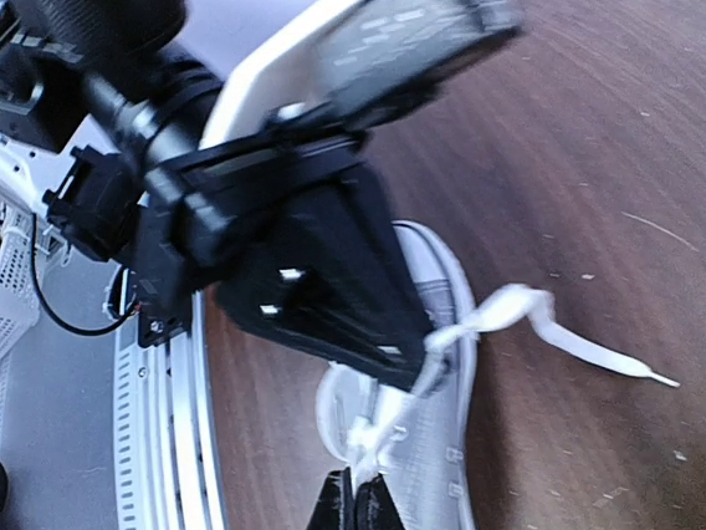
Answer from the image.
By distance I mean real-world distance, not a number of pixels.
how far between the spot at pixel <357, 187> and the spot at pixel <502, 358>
0.152 m
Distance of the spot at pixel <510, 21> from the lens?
0.079 m
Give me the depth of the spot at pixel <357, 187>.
0.141 m
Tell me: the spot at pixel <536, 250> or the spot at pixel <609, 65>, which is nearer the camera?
The spot at pixel <536, 250>
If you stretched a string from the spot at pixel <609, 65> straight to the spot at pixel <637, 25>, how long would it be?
0.078 m
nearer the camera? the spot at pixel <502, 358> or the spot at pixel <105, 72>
The spot at pixel <105, 72>
